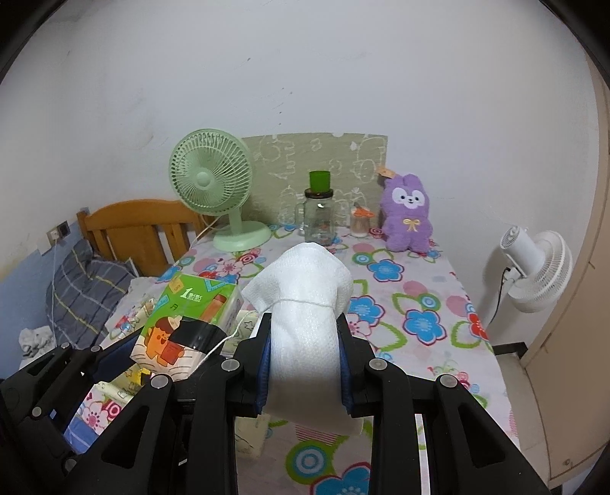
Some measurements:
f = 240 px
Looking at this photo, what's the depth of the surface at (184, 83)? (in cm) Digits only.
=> 53.1
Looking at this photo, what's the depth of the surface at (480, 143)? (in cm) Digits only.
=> 49.0
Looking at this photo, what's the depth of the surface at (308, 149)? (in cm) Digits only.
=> 61.5
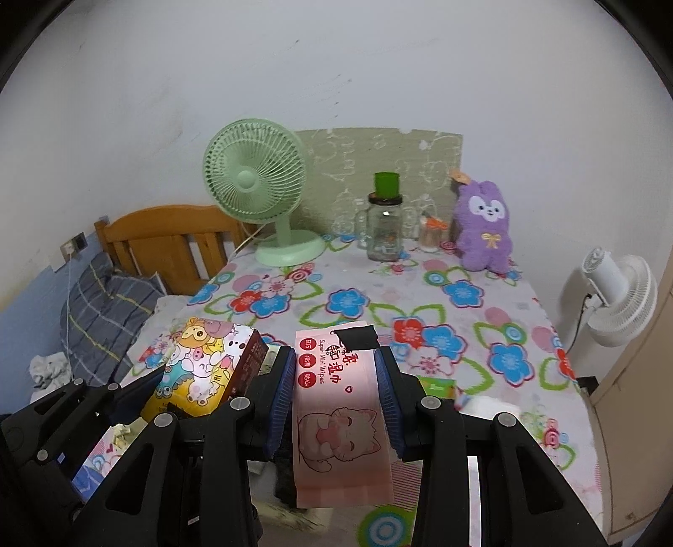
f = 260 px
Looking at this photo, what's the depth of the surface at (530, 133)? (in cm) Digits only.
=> 41.2
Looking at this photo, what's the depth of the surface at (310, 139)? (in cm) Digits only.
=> 56.7
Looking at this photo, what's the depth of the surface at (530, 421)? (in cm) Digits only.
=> 22.0
